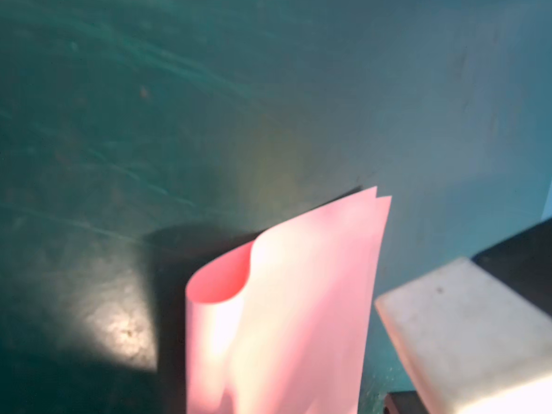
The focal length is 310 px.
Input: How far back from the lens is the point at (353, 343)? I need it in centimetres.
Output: Maybe 13.8cm.
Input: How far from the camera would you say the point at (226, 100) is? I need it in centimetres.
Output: About 7.3cm from the camera.
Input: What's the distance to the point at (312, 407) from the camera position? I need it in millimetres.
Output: Close to 120mm.
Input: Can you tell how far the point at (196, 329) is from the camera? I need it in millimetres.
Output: Roughly 69mm.
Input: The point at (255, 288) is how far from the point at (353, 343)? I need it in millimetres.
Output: They're about 74mm apart.
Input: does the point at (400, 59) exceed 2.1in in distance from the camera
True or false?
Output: true
